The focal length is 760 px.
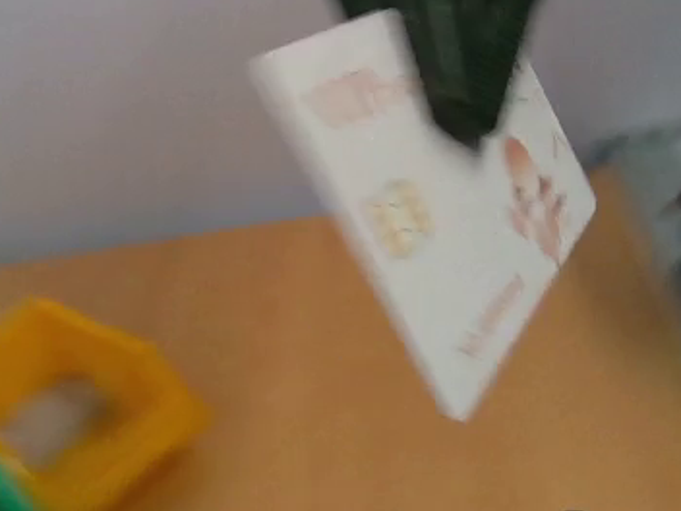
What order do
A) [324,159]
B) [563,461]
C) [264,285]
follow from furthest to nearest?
1. [264,285]
2. [563,461]
3. [324,159]

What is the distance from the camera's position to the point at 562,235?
0.480ft

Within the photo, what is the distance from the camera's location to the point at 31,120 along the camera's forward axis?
759 millimetres

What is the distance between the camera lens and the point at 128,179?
78.6 centimetres

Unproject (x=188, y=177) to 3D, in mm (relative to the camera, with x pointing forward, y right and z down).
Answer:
(779, -158, -81)

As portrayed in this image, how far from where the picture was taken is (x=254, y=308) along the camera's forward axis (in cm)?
65.1

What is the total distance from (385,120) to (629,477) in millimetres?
390

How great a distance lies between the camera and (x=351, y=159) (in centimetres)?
10.0

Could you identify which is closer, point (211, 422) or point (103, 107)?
point (211, 422)

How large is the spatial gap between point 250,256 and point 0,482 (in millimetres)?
343

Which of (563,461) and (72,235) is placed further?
(72,235)

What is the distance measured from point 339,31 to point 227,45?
63.1cm

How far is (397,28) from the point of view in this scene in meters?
0.12

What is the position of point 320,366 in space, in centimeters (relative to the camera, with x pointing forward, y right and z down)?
(56.9, -1.6, 8.4)

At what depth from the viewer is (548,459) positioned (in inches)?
17.99

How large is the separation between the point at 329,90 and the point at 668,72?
0.70 meters

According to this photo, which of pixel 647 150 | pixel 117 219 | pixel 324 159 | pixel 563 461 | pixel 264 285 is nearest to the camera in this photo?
pixel 324 159

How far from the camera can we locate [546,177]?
14.7 centimetres

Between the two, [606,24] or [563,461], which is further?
[606,24]

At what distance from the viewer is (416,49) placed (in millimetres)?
119

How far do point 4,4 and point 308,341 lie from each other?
1.420ft

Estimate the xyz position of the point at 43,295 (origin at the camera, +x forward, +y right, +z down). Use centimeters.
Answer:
(74.9, -30.3, 4.0)

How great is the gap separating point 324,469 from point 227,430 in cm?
8.6
